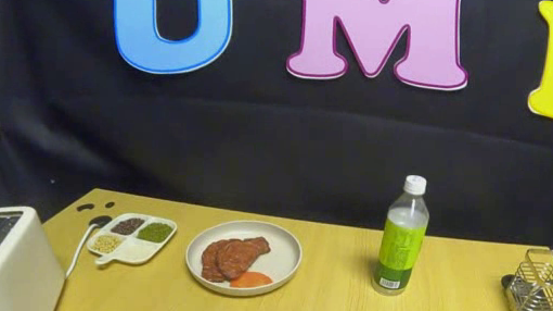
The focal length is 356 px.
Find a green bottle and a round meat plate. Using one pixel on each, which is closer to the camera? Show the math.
Green bottle: pixel (402, 236), depth: about 47.6 cm
Round meat plate: pixel (243, 256), depth: about 60.1 cm
Depths: 47.6 < 60.1
Closer: green bottle
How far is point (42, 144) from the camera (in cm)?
89.3
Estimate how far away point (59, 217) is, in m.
0.78
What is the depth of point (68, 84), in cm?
79.4
